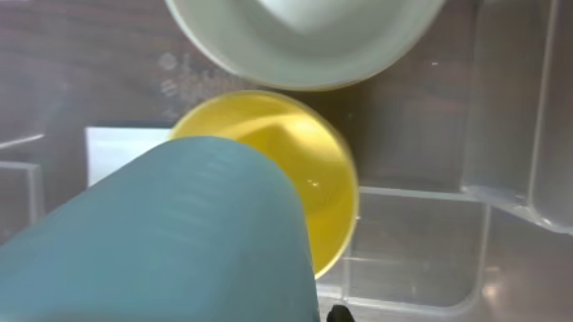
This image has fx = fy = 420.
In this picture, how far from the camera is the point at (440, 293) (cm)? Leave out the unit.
23.2
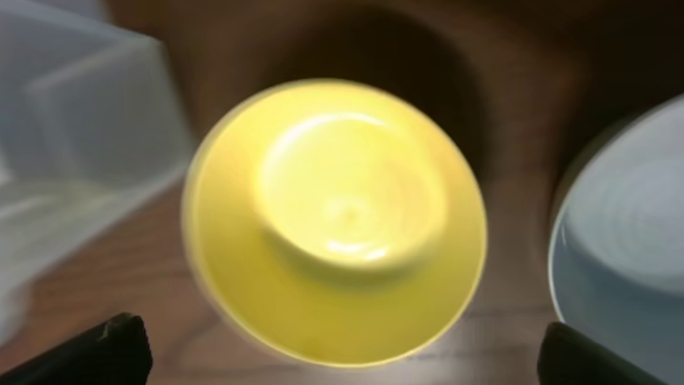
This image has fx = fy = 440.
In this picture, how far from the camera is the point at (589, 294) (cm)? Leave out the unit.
19.8
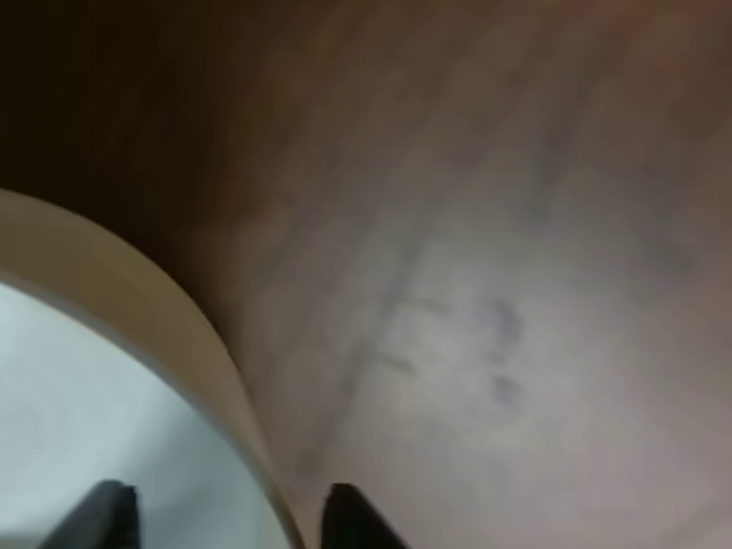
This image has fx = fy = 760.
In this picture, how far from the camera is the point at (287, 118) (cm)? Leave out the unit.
11.4
